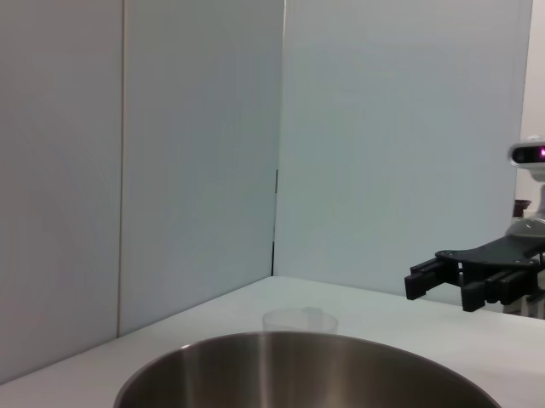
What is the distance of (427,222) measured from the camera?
32.41 inches

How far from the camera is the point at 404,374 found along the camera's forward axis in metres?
0.365

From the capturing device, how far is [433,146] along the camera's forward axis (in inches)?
31.84

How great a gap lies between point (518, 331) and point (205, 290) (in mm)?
433

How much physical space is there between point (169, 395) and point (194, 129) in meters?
0.432

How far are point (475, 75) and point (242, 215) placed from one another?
41.1cm

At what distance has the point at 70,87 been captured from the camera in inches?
20.57

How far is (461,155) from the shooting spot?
0.791 m

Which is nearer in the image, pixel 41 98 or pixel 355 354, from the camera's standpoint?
pixel 355 354

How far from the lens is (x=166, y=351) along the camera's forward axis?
582 millimetres

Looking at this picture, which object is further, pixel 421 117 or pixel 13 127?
pixel 421 117

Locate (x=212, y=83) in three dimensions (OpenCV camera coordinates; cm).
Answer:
(-7.6, -17.3, 73.1)

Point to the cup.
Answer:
[300,320]

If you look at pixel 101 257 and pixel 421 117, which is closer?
pixel 101 257

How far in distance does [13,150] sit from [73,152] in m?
0.067

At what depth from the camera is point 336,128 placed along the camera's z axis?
876 mm

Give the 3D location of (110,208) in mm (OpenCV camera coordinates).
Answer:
(-176, 3, 585)

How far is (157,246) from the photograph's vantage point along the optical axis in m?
0.661
